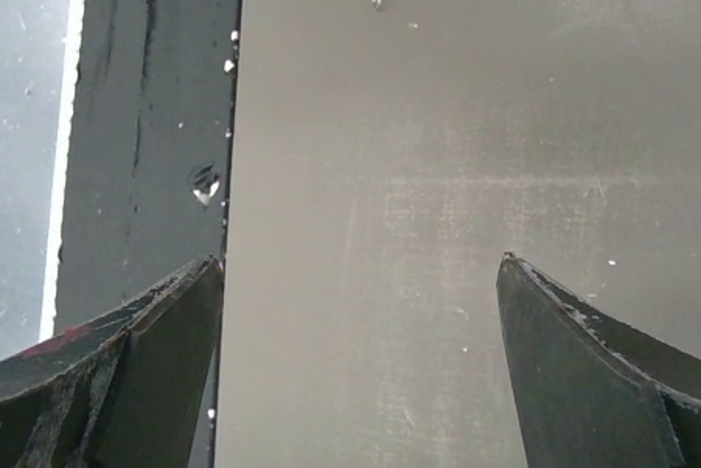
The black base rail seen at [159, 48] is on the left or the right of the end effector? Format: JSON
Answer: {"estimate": "left"}
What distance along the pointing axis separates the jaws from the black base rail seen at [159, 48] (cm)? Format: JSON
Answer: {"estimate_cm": 21.1}
